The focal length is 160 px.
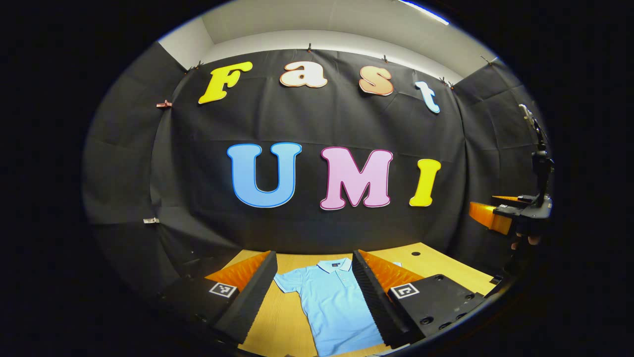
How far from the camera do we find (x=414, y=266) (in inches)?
22.24

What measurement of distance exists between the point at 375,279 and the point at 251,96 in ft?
2.773

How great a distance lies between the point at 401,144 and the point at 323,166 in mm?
419

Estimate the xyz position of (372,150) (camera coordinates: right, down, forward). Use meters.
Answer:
(0.242, -0.167, 0.707)

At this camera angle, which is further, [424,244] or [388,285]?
[424,244]

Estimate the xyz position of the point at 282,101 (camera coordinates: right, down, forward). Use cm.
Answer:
(-17.5, -42.7, 64.5)

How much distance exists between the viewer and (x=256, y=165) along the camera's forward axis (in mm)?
652

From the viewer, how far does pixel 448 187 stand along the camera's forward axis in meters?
0.754

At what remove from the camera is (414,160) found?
2.386ft

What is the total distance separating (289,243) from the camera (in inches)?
29.81

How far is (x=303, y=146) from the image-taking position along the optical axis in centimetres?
67.6

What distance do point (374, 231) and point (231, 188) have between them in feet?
2.431

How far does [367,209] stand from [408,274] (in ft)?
2.218

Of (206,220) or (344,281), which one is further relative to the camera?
(206,220)

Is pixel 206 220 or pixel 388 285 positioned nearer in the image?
pixel 388 285

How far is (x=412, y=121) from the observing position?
0.704 metres

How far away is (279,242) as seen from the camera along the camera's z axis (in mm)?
753

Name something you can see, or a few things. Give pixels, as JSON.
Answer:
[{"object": "light blue polo shirt", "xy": [334, 308]}]
